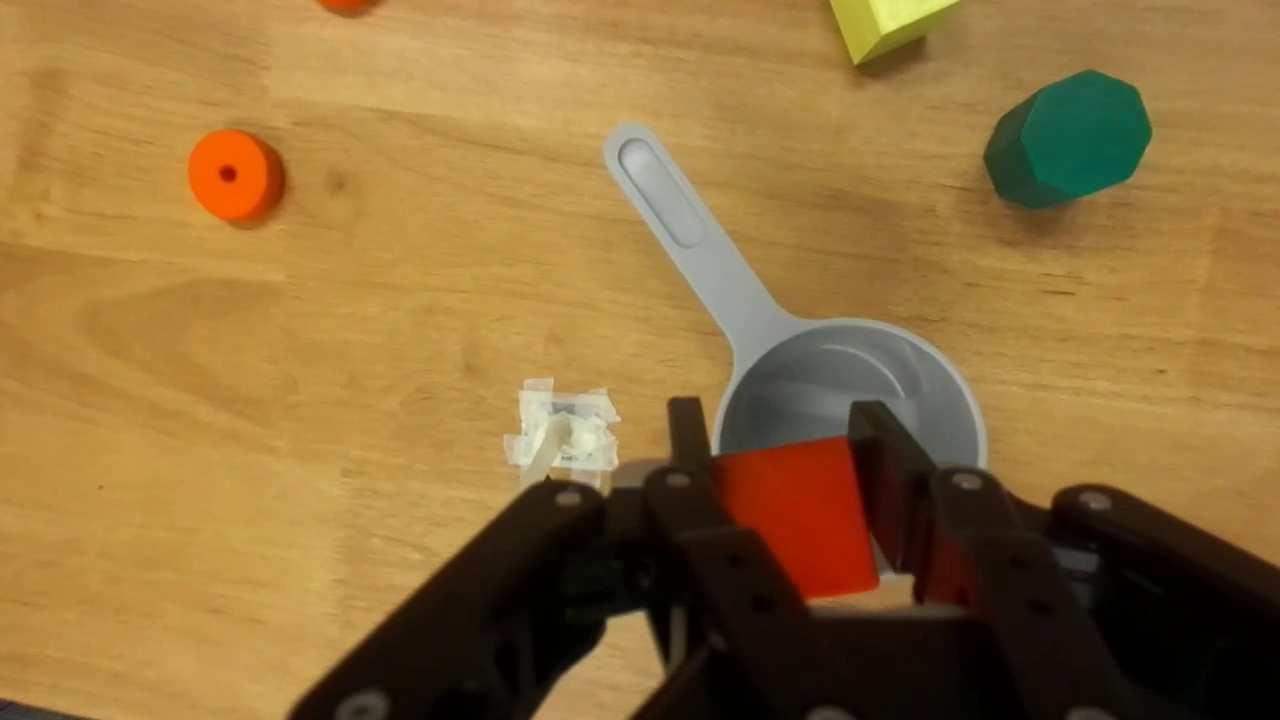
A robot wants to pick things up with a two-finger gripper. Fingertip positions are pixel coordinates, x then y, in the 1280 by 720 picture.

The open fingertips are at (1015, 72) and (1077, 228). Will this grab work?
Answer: Yes

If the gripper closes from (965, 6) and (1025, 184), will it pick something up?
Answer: No

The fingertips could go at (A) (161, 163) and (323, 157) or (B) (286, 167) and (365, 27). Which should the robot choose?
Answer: A

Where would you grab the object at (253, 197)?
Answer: [[233, 245], [252, 107]]

